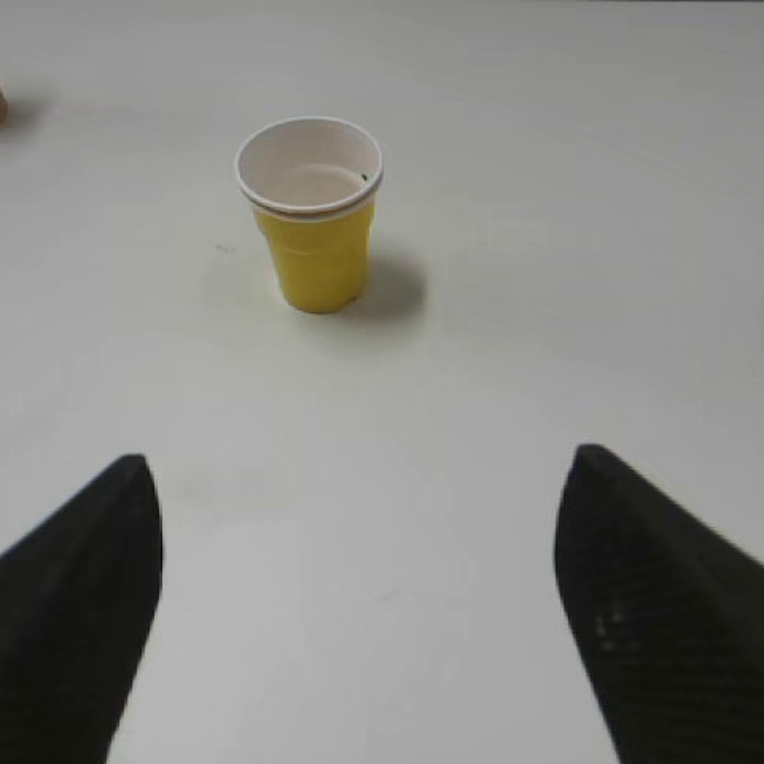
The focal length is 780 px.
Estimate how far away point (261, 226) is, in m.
0.37
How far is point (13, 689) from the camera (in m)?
0.07
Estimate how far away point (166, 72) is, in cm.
56.1
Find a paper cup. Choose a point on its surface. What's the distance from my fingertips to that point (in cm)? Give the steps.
Where the fingertips would meet: pixel (362, 516), depth ~ 12.1 cm
Paper cup: pixel (314, 215), depth ~ 35.0 cm
Ahead = object depth - fingertip depth = 35.0 - 12.1 = 22.9 cm
Right of the fingertips ~ -2.4 cm
Down from the fingertips ~ -8.7 cm
Total distance = sqrt(ahead**2 + right**2 + down**2) = sqrt(22.9**2 + (-2.4)**2 + (-8.7)**2) = 24.6 cm
